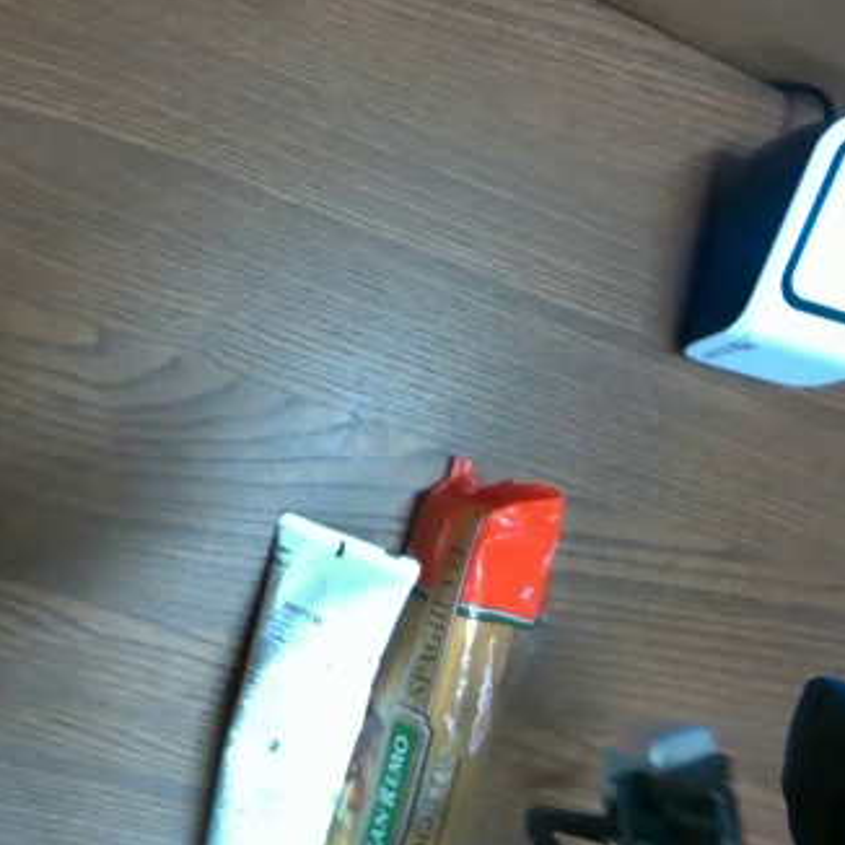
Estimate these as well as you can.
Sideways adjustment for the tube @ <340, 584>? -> right 4mm
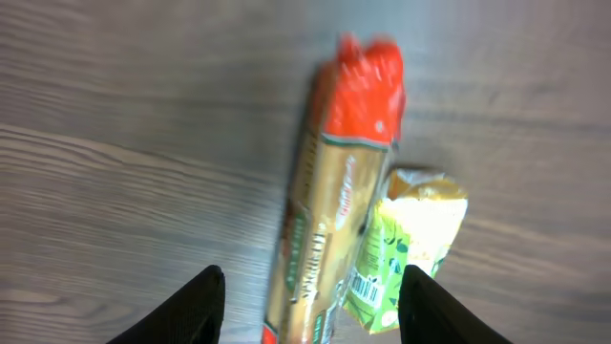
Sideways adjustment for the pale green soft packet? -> right 83mm
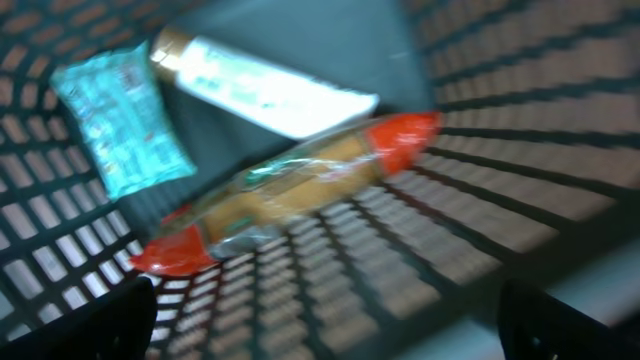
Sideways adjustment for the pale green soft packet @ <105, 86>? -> left 199mm
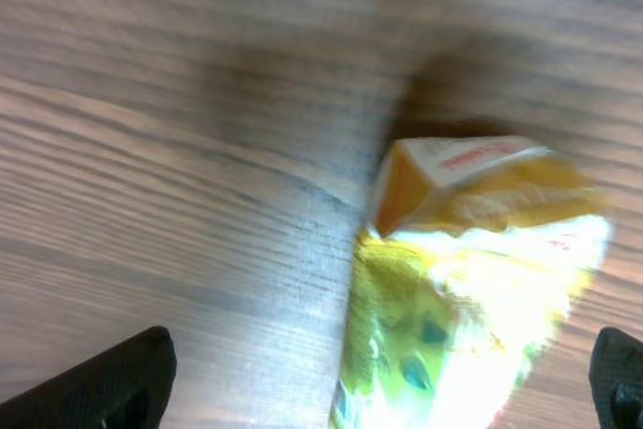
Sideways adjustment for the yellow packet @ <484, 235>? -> right 28mm
